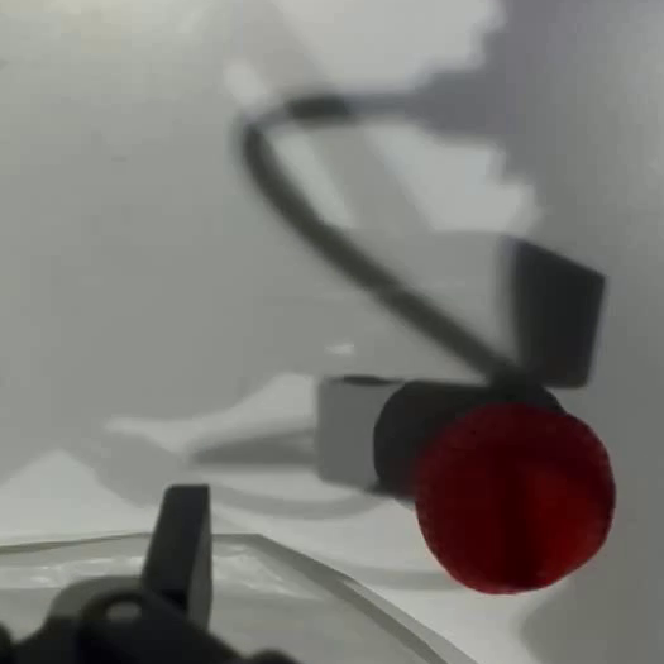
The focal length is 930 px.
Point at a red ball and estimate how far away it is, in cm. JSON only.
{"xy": [511, 479], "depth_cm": 20.2}
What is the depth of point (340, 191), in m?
0.214
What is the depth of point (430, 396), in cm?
23.2
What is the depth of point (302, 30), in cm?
20.0
